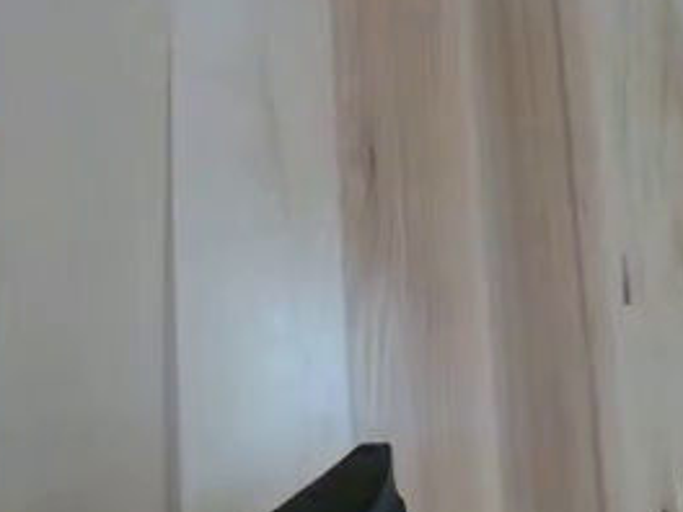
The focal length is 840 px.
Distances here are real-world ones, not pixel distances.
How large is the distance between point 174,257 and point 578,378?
0.396ft

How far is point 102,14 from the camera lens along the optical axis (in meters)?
0.229

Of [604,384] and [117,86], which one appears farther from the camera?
[604,384]

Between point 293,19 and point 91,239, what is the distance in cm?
8.3

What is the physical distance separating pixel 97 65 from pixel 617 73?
0.526 ft

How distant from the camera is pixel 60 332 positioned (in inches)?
8.16

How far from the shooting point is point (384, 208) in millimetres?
240

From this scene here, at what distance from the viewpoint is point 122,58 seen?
8.96 inches

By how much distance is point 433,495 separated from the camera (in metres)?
0.224

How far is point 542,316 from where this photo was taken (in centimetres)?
24.7

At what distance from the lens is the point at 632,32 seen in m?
0.284

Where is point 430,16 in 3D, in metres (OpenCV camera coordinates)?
(0.028, -0.071, 0.259)

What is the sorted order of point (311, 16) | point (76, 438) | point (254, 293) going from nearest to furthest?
point (76, 438)
point (254, 293)
point (311, 16)

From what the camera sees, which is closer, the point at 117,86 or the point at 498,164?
the point at 117,86

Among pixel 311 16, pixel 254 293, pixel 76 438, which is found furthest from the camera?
pixel 311 16

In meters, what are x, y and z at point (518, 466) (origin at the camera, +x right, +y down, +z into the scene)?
(0.051, 0.060, 0.234)

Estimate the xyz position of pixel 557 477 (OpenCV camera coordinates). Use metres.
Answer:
(0.063, 0.065, 0.237)

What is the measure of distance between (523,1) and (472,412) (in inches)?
5.22

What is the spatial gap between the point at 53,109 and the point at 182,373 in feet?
0.231

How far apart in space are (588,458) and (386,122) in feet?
0.379

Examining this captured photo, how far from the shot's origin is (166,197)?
0.730ft

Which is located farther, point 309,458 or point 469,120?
point 469,120

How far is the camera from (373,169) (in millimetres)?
242
